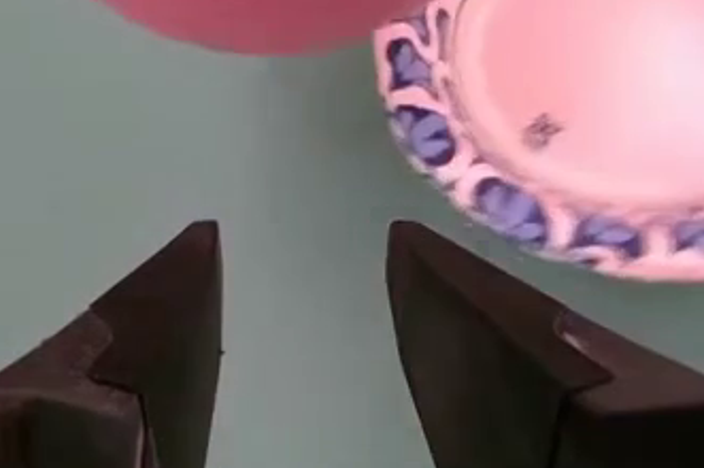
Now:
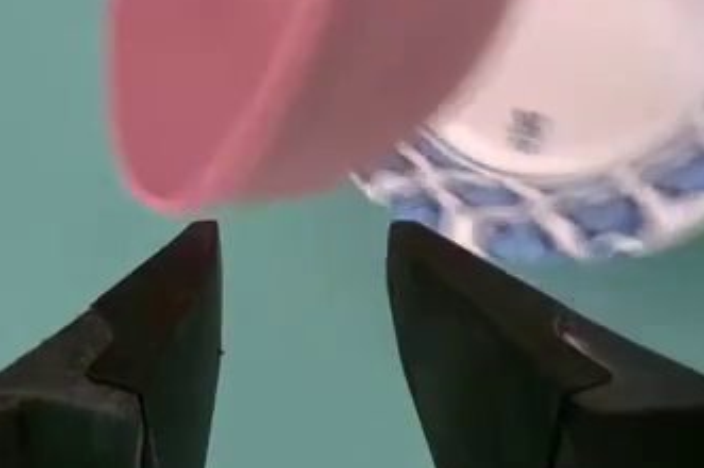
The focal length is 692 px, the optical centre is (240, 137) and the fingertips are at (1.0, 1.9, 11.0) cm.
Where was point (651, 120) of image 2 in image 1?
[671, 183]
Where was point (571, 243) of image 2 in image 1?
[565, 242]
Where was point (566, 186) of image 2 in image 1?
[569, 195]
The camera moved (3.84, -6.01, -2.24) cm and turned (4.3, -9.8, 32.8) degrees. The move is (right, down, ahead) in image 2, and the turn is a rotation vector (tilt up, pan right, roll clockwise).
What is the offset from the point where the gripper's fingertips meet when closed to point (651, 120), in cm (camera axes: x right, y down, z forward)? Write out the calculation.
Same point in image 1: (671, 183)
Lens distortion: small
Without the rotation = (671, 183) rotated by (-4.3, 9.8, -32.8) degrees = (811, -66)
Shift in y = -66 - 120 = -186 px
Pixels from centre = -66 - 137 = -203 px
Depth = (focal length × move down - pixels from centre × move ahead) / shift = (692 × (-6.01) - (-203) × (-2.24)) / (-186) = (-4158.92 - 454.72) / (-186) = -4613.64 / (-186) = 24.8 cm
Right of the camera ≈ 14.9 cm
Down from the camera ≈ -0.6 cm
From the fingertips = (right, down, depth) - fingertips = (14.9, -0.6, 24.8) - (1.0, 1.9, 11.0) = (13.9, -2.5, 13.8) cm
Would closing now pinch that exact spot? no
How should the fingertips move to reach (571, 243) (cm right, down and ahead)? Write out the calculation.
Same point in image 1: (565, 242)
Lens distortion: small
Without the rotation = (565, 242) rotated by (-4.3, 9.8, -32.8) degrees = (741, 56)
Shift in y = 56 - 243 = -187 px
Pixels from centre = 56 - 137 = -81 px
Depth = (focal length × move down - pixels from centre × move ahead) / shift = (692 × (-6.01) - (-81) × (-2.24)) / (-187) = (-4158.92 - 181.44) / (-187) = -4340.36 / (-187) = 23.2 cm
Right of the camera = (x - centre x) × depth / focal length = (571 - 240) × 23.2 / 692 = 11.1 cm
Down from the camera = (y - centre y) × depth / focal length = (243 - 137) × 23.2 / 692 = 3.6 cm
From the fingertips = (right, down, depth) - fingertips = (11.1, 3.6, 23.2) - (1.0, 1.9, 11.0) = (10.1, 1.7, 12.2) cm
Would closing now pinch that exact spot? no
